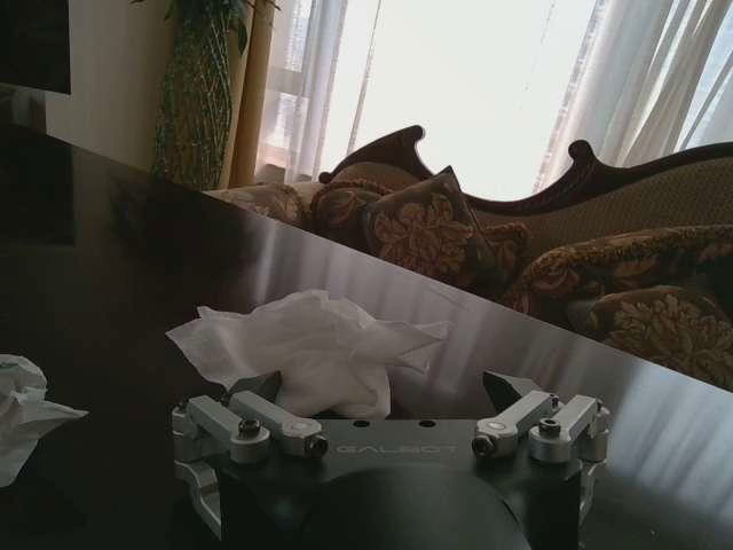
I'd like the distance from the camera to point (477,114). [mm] 2037 millimetres
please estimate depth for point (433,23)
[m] 2.026 metres
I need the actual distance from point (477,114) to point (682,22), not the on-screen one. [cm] 79.5 centimetres
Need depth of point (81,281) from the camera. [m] 0.267 metres
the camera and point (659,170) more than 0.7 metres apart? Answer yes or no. yes
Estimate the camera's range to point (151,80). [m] 2.483 metres
